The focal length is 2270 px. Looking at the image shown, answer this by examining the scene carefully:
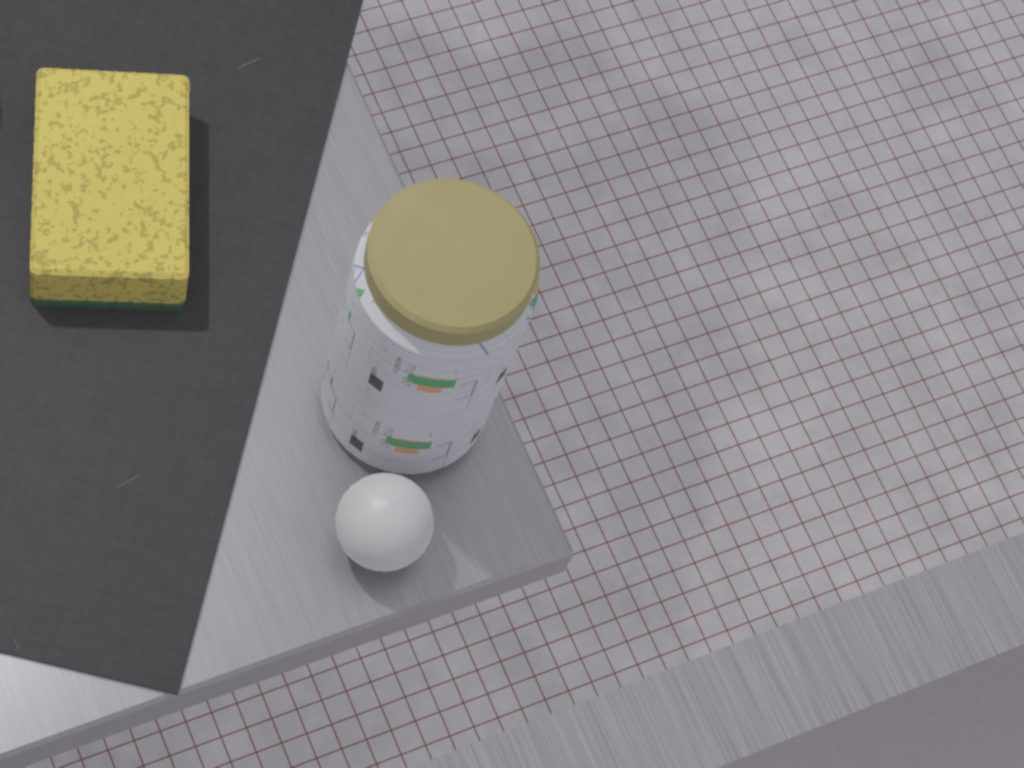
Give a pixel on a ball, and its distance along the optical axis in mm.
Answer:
(384, 522), 969 mm

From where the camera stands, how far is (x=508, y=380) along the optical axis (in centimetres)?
197.8

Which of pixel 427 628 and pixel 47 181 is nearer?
pixel 47 181

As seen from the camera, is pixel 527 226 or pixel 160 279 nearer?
pixel 527 226

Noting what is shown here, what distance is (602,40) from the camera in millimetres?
2147

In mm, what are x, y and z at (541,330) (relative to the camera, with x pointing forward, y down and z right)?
(2005, -47, 26)

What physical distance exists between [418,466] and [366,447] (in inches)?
1.01

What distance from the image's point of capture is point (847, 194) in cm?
212.6

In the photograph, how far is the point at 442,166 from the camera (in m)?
2.056

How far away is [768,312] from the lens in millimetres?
2056

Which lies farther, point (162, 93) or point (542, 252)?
point (542, 252)

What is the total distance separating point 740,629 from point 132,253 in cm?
101.8

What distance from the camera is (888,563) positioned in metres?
1.972

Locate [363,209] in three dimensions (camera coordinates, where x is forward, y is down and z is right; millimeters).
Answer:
(1078, -83, -70)

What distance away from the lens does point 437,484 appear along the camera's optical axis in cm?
102.6

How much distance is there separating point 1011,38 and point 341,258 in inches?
52.63

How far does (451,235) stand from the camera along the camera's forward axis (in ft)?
2.996

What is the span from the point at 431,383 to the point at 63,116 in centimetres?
23.0
